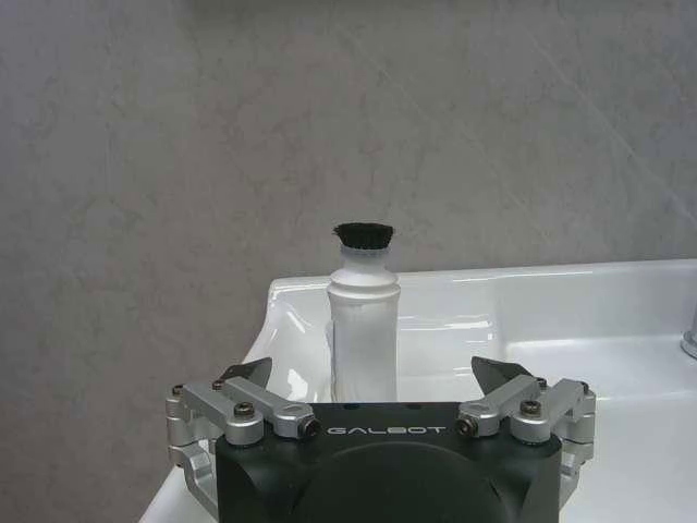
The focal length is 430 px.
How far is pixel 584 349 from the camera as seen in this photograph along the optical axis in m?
0.393

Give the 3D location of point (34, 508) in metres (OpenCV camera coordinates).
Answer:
(-0.397, 0.303, 0.529)

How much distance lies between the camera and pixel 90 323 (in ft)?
1.511

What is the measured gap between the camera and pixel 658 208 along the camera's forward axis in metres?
0.404

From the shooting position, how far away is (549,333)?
1.325 feet

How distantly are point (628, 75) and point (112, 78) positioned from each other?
47.0 cm

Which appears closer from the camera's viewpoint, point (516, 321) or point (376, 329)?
point (376, 329)

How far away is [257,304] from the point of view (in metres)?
0.446

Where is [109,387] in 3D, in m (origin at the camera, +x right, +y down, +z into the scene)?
(-0.274, 0.137, 0.480)

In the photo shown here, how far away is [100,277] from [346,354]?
13.46 inches

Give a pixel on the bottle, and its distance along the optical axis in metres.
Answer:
(366,320), 0.221 metres

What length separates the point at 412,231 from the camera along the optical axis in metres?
0.419

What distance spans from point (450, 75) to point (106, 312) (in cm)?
42.3

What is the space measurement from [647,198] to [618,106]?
92 millimetres

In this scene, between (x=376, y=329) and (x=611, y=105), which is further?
(x=611, y=105)

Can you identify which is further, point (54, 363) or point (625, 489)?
point (54, 363)

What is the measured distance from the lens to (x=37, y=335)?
1.533ft

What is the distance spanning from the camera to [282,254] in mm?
431
